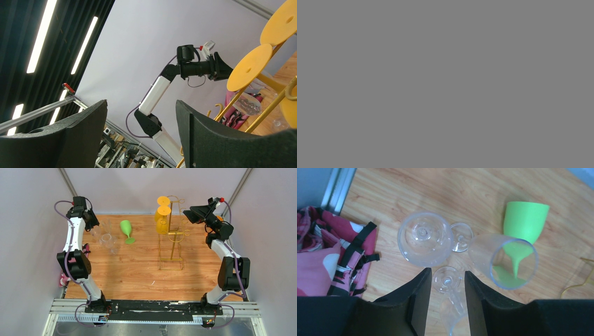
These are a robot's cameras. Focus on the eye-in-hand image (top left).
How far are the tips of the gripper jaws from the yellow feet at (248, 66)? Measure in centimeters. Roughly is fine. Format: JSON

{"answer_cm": 17}

